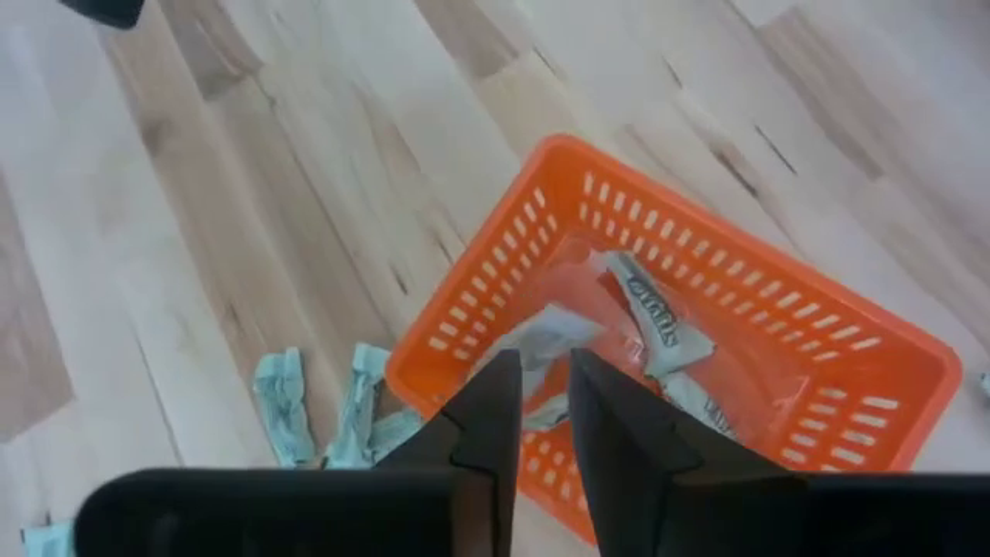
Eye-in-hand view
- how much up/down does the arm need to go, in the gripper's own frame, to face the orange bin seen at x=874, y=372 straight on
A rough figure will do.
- 3 centimeters down
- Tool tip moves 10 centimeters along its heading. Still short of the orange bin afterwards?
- Nope
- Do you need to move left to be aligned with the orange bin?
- Nope
